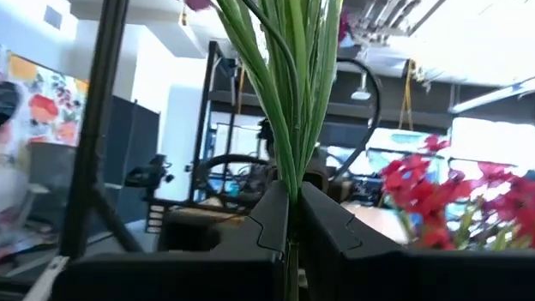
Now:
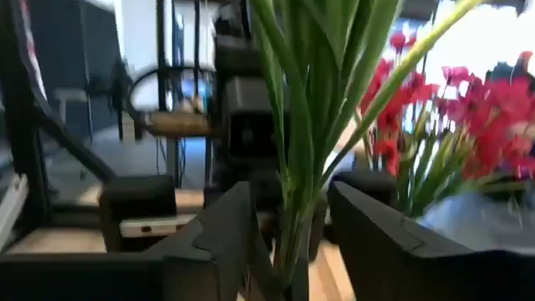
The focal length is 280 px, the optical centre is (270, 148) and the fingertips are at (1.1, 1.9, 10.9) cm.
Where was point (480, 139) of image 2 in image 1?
[533, 237]
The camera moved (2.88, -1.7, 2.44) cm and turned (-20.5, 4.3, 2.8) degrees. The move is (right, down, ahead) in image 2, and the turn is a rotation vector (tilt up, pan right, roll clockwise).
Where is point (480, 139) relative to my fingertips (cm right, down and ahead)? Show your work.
In image 1: (533, 237)
Lens distortion: small, but the parallax is too slight for a reliable depth
Depth ≈ 25.6 cm
Right of the camera ≈ 19.5 cm
Down from the camera ≈ -0.8 cm
From the fingertips = (right, down, depth) - fingertips = (19.5, -0.8, 25.6) - (1.1, 1.9, 10.9) = (18.4, -2.7, 14.7) cm
If I closed now, would that point be between the fingertips? no
